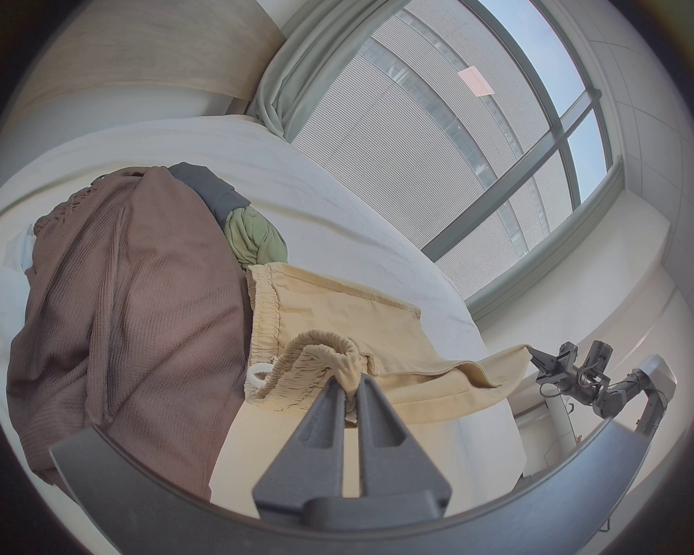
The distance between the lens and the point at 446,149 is 1.004 m.
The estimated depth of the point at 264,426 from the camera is 0.149 m.
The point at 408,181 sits 1.158 m from the camera.
